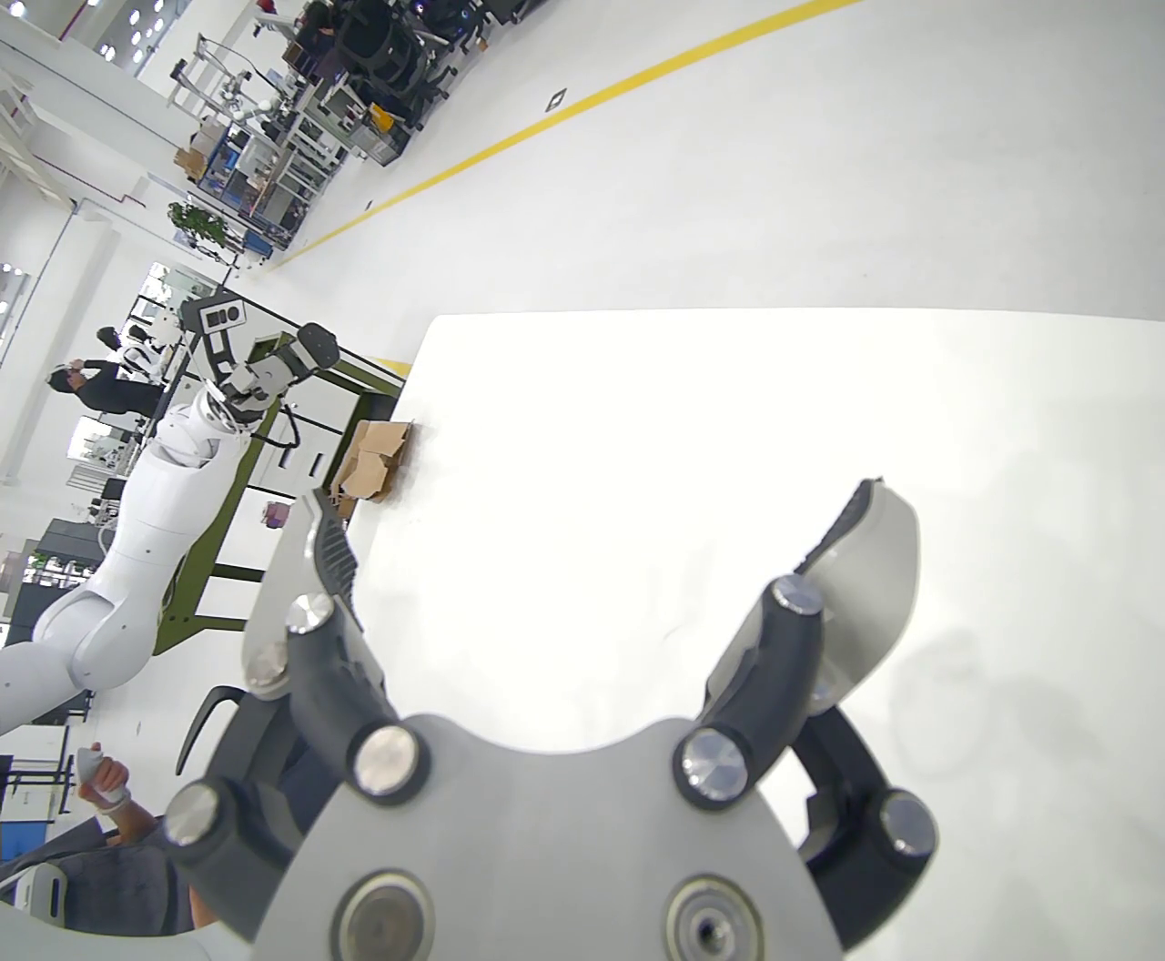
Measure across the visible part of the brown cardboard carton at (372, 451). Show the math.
Real size ≈ 14.4 cm
Endpoints: (357, 498), (383, 421)
Size in the image = √((383 - 357)² + (498 - 421)²) = 81 px
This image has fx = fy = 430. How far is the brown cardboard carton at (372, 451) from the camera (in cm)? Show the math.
Depth = focal length × real size / size in the image = 430 × 14.4 / 81 = 76.4 cm
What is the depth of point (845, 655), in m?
0.072
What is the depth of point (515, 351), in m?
0.624
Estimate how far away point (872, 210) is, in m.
0.973
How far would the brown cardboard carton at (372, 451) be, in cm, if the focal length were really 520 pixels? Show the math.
Depth = focal length × real size / size in the image = 520 × 14.4 / 81 = 92.4 cm
